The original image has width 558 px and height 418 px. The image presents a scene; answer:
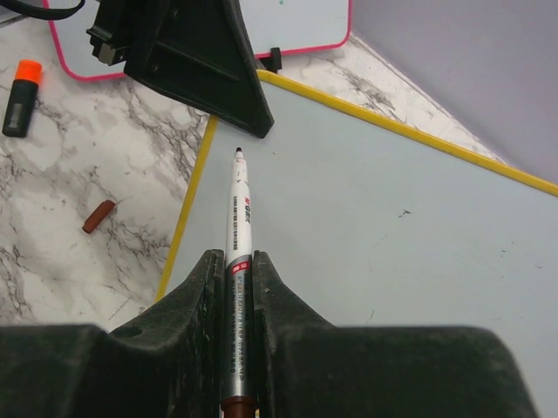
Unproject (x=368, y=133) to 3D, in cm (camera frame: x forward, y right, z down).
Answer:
(23.6, 5.4, -4.6)

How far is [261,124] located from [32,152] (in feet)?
1.06

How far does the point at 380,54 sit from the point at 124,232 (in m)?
0.53

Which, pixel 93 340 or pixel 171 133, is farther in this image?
pixel 171 133

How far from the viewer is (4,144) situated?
401mm

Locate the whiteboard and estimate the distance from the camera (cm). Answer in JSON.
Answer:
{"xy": [422, 218], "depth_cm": 25.7}

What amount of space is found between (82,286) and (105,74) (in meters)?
0.26

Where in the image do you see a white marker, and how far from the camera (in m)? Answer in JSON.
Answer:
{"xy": [239, 205], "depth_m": 0.156}

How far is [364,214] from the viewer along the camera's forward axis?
0.847 feet

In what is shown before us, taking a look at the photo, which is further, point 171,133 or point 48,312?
point 171,133

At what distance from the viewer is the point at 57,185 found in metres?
0.40

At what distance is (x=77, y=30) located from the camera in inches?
16.64

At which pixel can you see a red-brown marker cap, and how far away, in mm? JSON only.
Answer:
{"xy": [98, 217], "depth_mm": 389}

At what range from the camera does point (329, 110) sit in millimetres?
231

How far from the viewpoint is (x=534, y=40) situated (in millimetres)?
520

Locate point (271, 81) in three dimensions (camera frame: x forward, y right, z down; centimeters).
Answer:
(22.4, -0.5, -7.5)

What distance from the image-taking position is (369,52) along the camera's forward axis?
0.66 metres

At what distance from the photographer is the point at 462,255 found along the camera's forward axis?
26.6cm

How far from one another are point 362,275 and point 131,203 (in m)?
0.27

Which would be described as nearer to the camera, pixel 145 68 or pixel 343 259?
pixel 145 68
